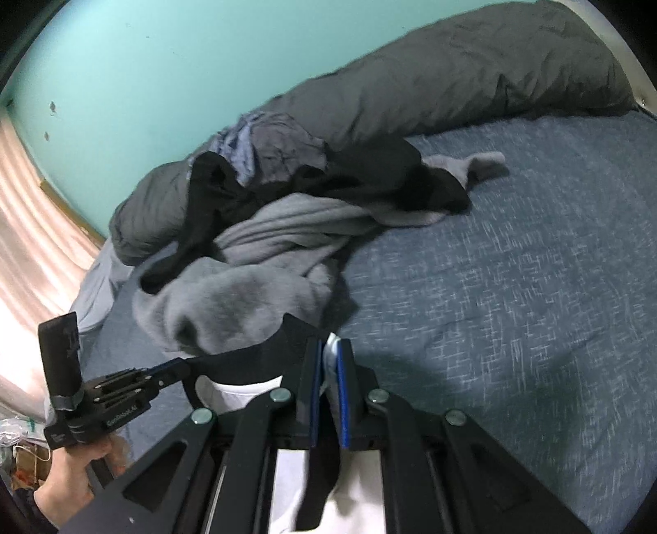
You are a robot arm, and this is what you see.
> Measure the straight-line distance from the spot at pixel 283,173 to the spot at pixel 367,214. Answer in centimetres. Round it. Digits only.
29
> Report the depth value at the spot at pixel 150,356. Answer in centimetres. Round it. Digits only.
45
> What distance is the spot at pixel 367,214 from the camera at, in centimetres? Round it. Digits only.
32
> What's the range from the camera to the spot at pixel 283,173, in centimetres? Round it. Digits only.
52
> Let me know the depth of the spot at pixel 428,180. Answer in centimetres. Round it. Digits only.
30
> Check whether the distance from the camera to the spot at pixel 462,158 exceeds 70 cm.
No
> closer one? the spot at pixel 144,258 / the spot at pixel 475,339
spot at pixel 475,339
